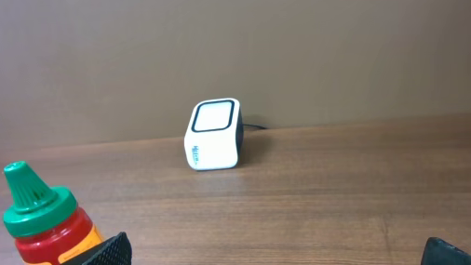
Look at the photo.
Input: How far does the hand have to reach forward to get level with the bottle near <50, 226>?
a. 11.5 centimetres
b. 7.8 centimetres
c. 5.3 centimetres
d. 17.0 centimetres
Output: b.
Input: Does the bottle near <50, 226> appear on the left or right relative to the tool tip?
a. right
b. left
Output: b.
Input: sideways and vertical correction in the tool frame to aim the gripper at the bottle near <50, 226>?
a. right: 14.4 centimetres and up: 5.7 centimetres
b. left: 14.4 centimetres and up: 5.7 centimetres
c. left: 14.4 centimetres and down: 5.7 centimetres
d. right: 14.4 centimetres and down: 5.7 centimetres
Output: c.
